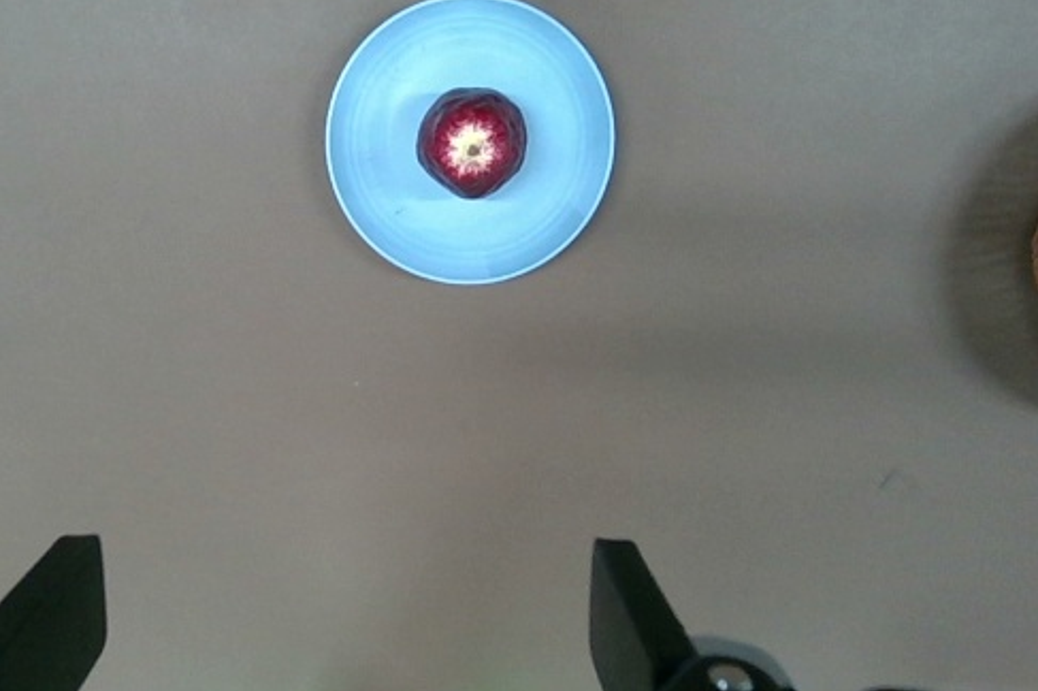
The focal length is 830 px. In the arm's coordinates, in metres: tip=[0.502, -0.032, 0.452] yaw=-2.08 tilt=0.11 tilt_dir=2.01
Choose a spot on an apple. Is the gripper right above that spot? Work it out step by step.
Apple: at (469, 139)
Spot straight below the gripper: (422, 255)
Offset right in the image ≈ 0.033 m
Offset up in the image ≈ 0.083 m
Image right, in the arm's axes = (cos(yaw), sin(yaw)) = (cos(-2.08), sin(-2.08)) = (-0.487, -0.873)
Image up, in the arm's axes = (-sin(yaw), cos(yaw)) = (0.873, -0.487)
Move = offset right × image right + offset up × image up = 0.033 × (-0.487, -0.873) + 0.083 × (0.873, -0.487) = (0.056, -0.069) m
New position = tip + move = (0.502, -0.032) + (0.056, -0.069) = (0.558, -0.101) m
Distance to move = √(0.056² + (-0.069)²) = 0.089 m
Lined up (within 0.02 m)? 0.089 ≥ 0.02, so no
